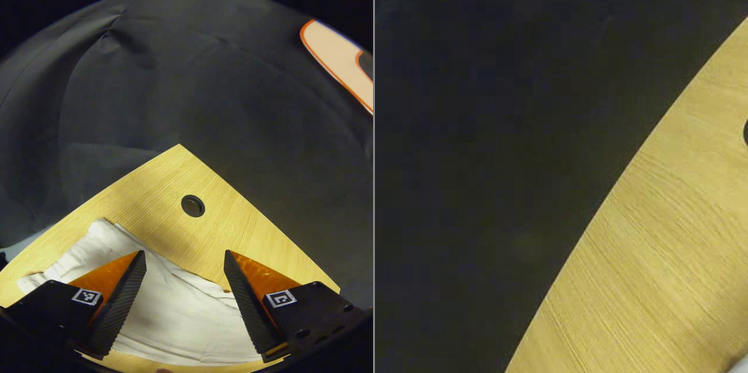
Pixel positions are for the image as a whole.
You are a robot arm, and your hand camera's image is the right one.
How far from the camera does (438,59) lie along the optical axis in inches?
11.43

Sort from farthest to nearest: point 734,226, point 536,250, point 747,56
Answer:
point 536,250
point 747,56
point 734,226

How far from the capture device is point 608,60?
1.178 feet

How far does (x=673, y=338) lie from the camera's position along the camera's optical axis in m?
0.272

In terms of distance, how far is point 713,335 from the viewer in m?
0.241

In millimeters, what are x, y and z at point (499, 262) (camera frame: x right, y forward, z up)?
(-76, 427, -94)

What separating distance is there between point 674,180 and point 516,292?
0.817ft

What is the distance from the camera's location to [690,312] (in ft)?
0.884

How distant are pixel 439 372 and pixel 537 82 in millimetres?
433

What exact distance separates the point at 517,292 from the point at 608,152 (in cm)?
22.1

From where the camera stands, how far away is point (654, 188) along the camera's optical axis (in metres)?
0.378

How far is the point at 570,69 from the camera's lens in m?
0.348

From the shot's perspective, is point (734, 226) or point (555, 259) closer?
point (734, 226)

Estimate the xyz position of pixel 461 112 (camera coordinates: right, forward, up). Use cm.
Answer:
(-9.5, 32.5, 7.3)

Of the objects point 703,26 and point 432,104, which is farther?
point 703,26

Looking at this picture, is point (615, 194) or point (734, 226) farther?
point (615, 194)

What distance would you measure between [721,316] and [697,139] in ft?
0.663

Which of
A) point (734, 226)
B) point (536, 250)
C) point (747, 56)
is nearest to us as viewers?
point (734, 226)

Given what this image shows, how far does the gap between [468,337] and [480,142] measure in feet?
0.935

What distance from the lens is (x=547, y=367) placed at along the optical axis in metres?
0.408

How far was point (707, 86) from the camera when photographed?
0.387m

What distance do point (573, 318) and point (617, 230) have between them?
0.123m

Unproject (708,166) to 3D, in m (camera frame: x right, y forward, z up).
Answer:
(0.135, 0.327, 0.022)
